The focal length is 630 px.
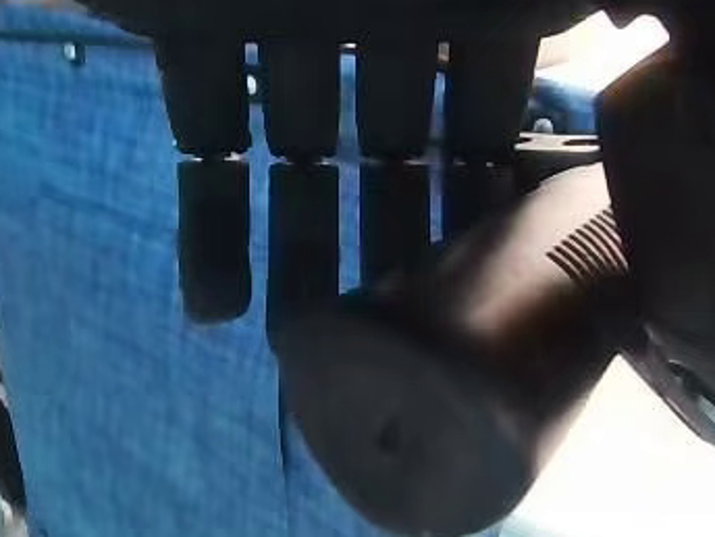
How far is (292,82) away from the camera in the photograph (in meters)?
0.121

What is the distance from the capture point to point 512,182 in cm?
13.0

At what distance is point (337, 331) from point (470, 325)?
1.9cm

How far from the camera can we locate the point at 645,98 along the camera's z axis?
6.3cm

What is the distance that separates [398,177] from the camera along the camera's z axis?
13.2 cm

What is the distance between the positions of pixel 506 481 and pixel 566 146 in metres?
0.074

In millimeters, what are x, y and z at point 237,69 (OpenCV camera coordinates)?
(-24, -41, 127)

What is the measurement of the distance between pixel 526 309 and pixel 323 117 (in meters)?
0.063

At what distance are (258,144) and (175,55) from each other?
40mm

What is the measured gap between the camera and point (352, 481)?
96 mm

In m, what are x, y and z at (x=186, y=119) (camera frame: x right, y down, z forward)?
(-0.037, -0.032, 0.134)

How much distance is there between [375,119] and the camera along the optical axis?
0.124m

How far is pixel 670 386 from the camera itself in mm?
80

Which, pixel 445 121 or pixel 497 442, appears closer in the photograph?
pixel 497 442

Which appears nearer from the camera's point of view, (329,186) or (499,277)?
(499,277)

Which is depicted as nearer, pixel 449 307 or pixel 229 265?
pixel 449 307

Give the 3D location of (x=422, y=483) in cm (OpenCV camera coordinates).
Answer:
(0.9, 3.0, 8.8)

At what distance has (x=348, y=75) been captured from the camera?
0.468 ft

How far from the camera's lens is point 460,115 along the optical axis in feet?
0.409

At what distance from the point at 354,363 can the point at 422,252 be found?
2.1 centimetres

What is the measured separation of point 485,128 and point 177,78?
0.063m
